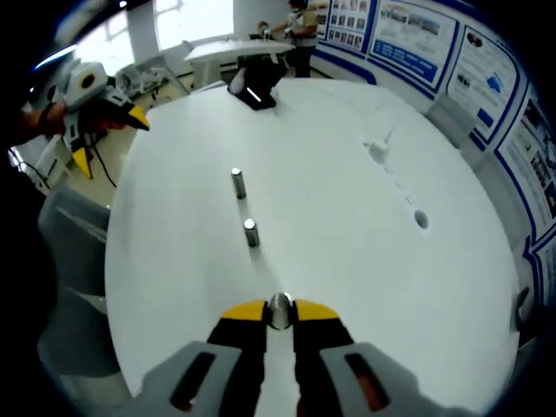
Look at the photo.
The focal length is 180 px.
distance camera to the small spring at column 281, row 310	10.4cm
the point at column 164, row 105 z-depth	48.2cm
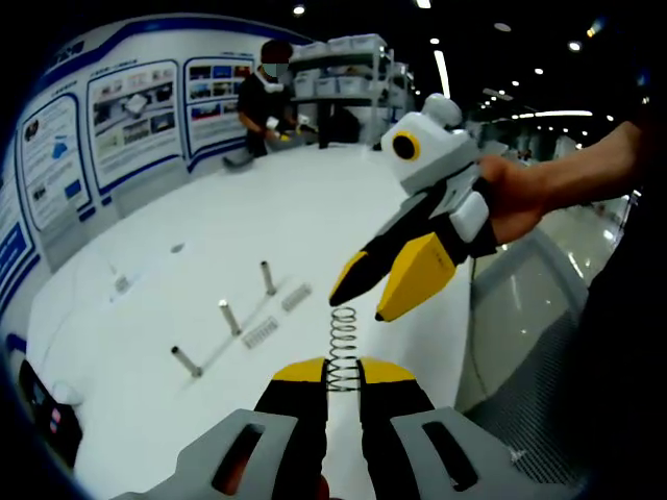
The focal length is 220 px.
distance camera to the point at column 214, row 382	20.2cm
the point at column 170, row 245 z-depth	43.8cm
